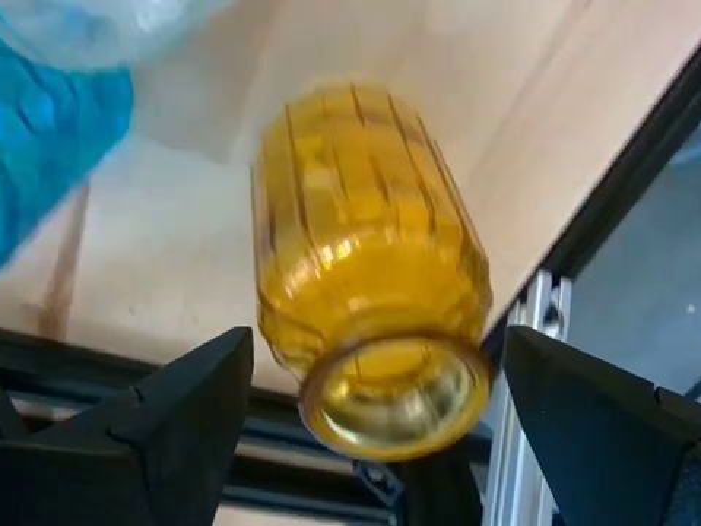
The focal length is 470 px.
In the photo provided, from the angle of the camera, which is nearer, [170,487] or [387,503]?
[170,487]

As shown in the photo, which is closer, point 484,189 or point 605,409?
point 605,409

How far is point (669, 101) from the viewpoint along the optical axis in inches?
6.99

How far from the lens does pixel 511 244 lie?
0.206 metres

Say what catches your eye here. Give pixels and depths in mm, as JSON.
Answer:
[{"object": "amber vase", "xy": [368, 329], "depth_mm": 89}]

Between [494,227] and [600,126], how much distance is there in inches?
2.14

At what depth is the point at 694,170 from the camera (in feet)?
3.723

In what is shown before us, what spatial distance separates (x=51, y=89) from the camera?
104 millimetres

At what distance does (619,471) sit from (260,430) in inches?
7.28

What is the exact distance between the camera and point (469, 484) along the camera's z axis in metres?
0.235

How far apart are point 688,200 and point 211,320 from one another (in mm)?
1339

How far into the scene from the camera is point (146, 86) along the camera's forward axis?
157mm

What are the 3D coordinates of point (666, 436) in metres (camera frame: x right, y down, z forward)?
(0.041, 0.022, 0.061)

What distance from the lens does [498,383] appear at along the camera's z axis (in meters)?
0.222

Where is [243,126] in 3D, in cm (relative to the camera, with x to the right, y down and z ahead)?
(-3.8, -4.8, 16.7)

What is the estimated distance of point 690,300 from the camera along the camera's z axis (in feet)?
4.531

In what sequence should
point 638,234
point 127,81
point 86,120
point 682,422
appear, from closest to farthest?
point 682,422 → point 86,120 → point 127,81 → point 638,234

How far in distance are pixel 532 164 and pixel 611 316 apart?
139.2cm
